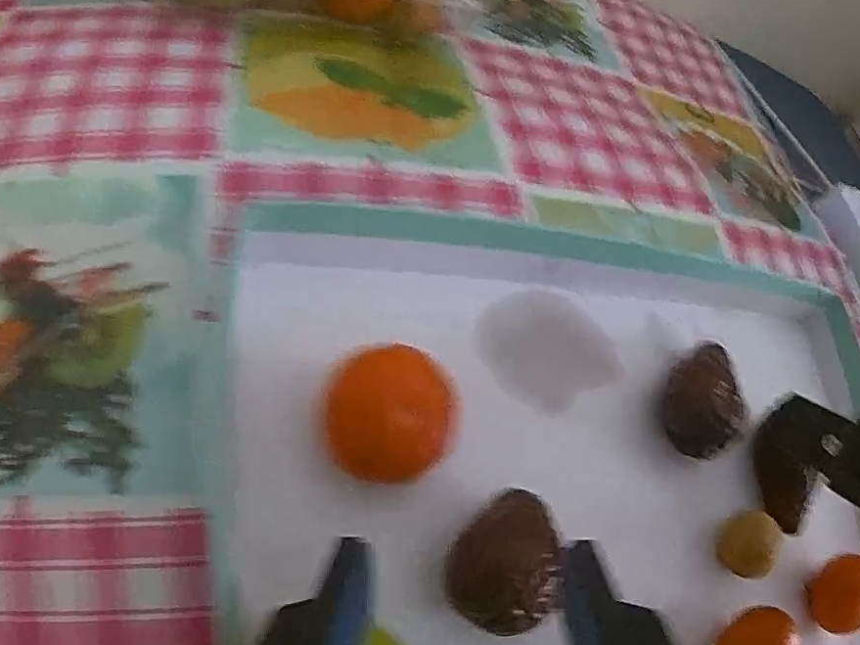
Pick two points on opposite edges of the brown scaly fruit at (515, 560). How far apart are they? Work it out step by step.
Actual size ~ 3.7 cm
Edges: (461, 615), (555, 521)
Size in pixels = sqrt((555 - 461)**2 + (615 - 521)**2) = 133 px
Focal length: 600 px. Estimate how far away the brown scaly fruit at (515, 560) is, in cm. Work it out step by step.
Depth = focal length * actual size / size in pixels = 600 * 3.7 / 133 = 16.7 cm
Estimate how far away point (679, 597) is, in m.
0.203
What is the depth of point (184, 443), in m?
0.166
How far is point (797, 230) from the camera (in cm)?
32.7
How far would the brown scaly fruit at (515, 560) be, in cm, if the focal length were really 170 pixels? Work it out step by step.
Depth = focal length * actual size / size in pixels = 170 * 3.7 / 133 = 4.7 cm
